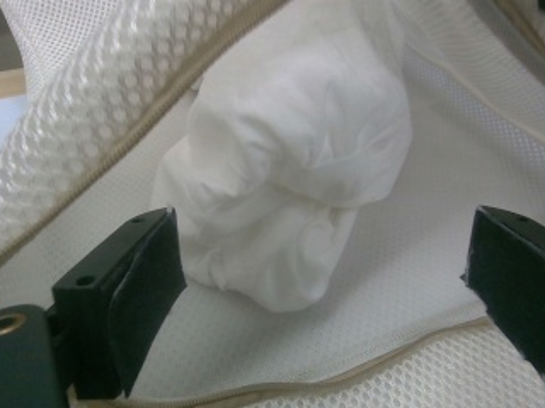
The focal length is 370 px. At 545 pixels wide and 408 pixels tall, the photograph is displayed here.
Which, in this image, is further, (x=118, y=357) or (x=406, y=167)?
(x=406, y=167)

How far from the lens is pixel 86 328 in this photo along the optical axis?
0.223 feet

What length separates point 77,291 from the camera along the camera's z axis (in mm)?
66

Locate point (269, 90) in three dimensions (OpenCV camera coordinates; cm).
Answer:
(-0.1, -3.9, 12.9)

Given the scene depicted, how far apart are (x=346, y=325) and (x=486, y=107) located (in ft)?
0.760

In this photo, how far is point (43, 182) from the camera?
0.319ft

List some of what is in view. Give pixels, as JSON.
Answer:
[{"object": "crumpled white cloth", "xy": [285, 169]}]

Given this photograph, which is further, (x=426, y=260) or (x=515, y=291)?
(x=426, y=260)

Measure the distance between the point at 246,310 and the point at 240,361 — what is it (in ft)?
0.074

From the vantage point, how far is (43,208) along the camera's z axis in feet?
0.328

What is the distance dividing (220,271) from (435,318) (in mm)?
99

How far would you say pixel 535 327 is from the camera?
6.7 cm

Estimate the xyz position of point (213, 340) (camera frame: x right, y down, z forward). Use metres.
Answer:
(-0.024, 0.056, 0.152)

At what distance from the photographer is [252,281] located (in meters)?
0.162

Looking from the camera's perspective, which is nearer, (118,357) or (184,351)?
(118,357)

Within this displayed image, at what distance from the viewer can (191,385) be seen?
0.140 meters

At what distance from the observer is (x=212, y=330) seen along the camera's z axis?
0.155 m

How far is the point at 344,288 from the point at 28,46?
10.84 inches
